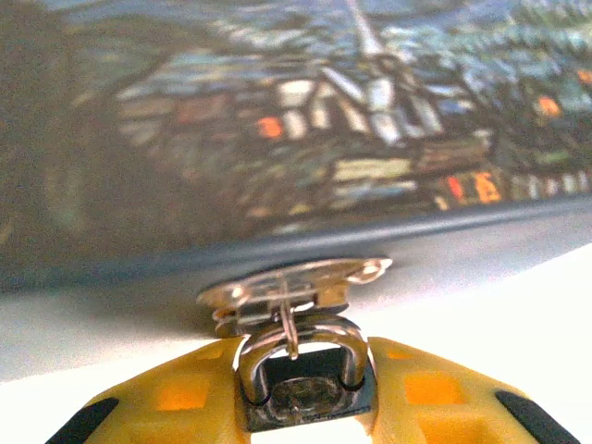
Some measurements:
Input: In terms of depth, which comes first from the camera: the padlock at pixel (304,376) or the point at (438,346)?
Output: the padlock at pixel (304,376)
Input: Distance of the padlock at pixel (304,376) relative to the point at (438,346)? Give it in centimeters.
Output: about 14.3 centimeters
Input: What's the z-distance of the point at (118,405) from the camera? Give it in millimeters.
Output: about 61 millimeters
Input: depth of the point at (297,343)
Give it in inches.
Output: about 2.8 inches
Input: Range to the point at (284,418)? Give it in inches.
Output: about 2.7 inches
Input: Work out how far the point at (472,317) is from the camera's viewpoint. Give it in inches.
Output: about 7.6 inches
